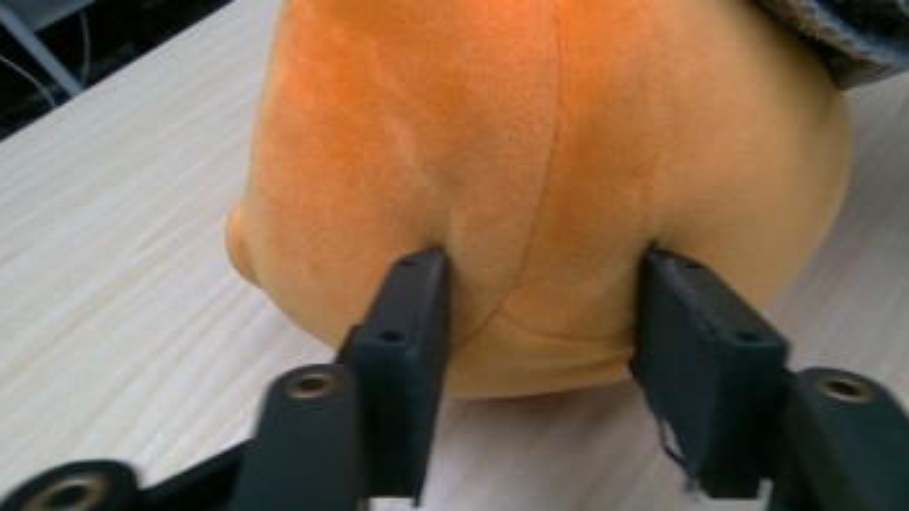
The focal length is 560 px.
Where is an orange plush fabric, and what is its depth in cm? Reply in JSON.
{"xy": [538, 114], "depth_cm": 8.7}
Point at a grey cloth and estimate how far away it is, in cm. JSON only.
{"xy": [892, 16], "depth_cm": 10.0}
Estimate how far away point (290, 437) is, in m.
0.06
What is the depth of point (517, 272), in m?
0.10
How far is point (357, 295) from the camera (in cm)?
10.5
